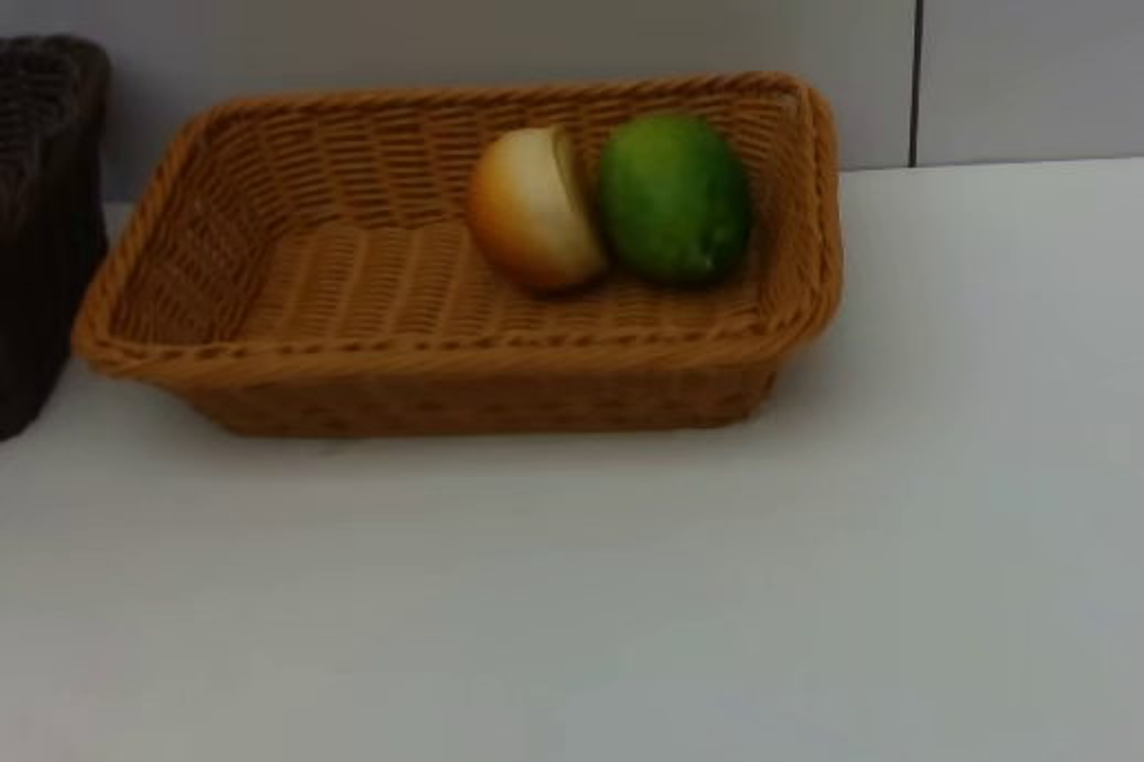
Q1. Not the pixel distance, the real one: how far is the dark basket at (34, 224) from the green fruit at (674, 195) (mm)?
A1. roughly 241 millimeters

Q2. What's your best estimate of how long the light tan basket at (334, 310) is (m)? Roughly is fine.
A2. Roughly 0.28 meters at its longest.

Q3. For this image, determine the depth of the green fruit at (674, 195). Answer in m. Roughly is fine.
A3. Looks like 0.52 meters.

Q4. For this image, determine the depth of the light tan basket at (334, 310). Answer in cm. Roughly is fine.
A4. Its depth is about 57 centimeters.

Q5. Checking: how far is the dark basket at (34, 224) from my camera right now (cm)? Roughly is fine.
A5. Its depth is about 50 centimeters.

